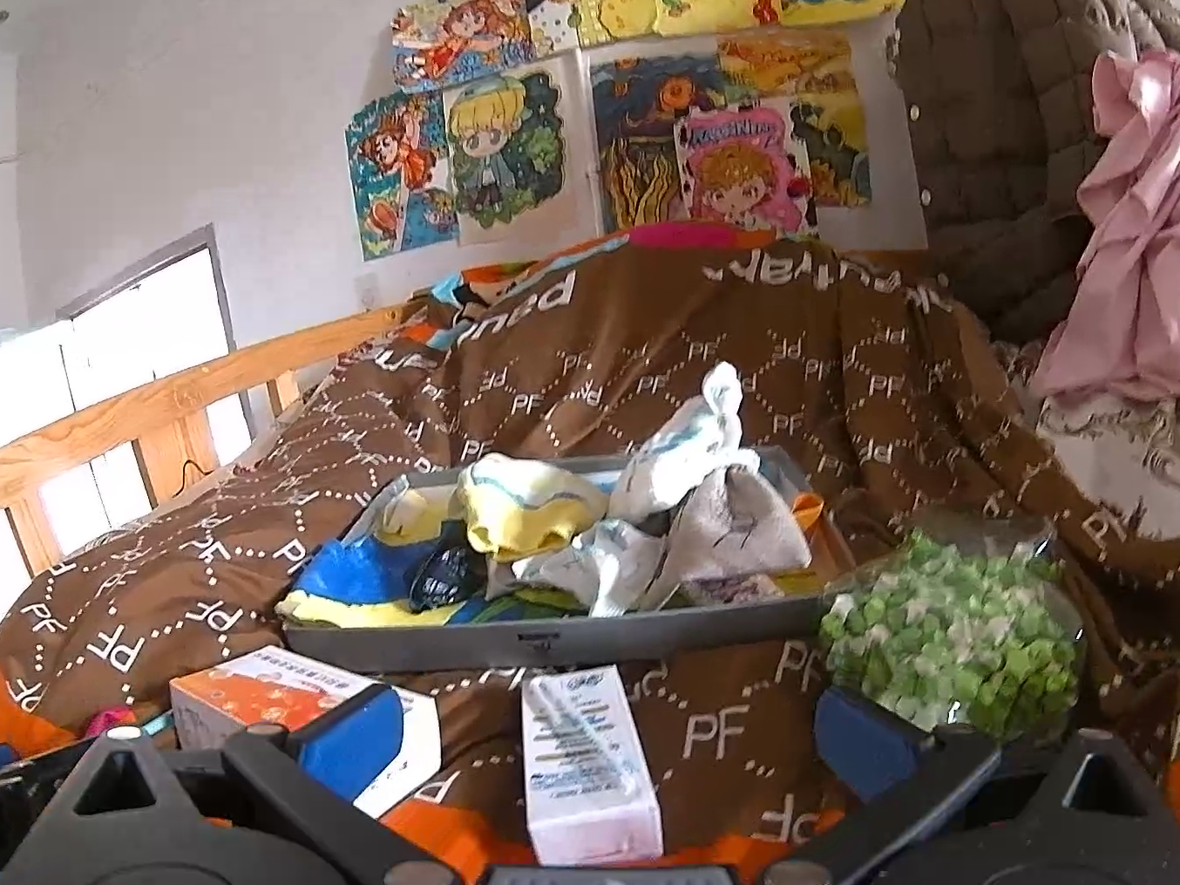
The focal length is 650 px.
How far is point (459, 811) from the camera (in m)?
0.266
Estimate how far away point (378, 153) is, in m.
1.194
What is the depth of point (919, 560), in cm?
31.9
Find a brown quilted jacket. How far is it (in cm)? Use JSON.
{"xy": [976, 64], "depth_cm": 59.5}
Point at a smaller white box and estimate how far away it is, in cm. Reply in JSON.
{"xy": [589, 792], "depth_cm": 25.1}
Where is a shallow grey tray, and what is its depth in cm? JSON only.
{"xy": [550, 643], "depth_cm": 35.6}
